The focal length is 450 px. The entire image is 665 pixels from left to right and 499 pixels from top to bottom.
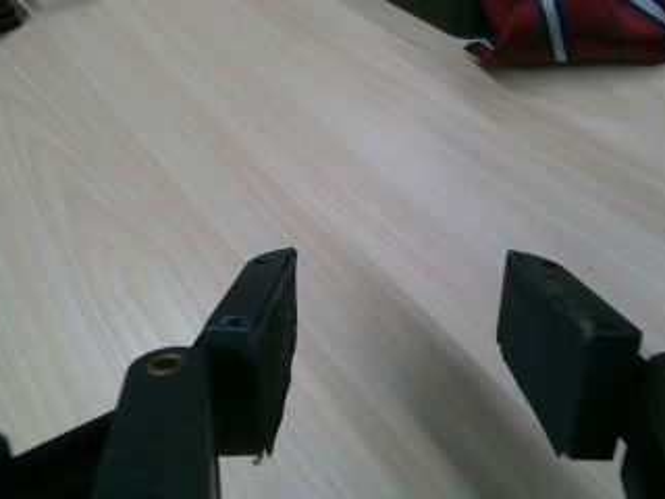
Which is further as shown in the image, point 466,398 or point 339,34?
point 339,34

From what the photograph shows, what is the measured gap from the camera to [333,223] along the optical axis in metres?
0.164

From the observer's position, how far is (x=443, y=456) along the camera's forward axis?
127 mm

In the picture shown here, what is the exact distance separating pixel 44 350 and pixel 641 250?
0.209 m

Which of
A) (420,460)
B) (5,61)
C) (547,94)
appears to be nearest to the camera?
(420,460)

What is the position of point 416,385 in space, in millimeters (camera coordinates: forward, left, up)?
(136, -26, -41)

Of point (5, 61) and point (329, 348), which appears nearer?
point (329, 348)

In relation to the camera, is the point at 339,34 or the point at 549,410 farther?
the point at 339,34

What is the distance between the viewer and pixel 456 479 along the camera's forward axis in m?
0.124

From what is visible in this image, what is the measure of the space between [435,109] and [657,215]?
0.085m

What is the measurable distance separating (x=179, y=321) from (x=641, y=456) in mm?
141

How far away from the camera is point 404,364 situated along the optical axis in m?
0.139

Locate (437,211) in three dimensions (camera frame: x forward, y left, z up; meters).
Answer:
(0.156, -0.037, 0.013)

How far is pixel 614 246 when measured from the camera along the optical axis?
138mm

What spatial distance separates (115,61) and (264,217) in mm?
127

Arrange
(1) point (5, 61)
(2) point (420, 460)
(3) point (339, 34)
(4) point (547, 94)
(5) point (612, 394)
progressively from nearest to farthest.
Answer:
(5) point (612, 394)
(2) point (420, 460)
(4) point (547, 94)
(3) point (339, 34)
(1) point (5, 61)

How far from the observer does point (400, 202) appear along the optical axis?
0.161 meters

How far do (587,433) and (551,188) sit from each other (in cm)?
10.1

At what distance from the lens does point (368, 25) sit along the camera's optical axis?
198 mm

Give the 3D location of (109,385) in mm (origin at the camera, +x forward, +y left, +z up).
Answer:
(160, 77, -47)

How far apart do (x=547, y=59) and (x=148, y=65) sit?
0.177 metres

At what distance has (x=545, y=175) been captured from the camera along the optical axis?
0.152 m

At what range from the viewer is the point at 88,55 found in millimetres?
233
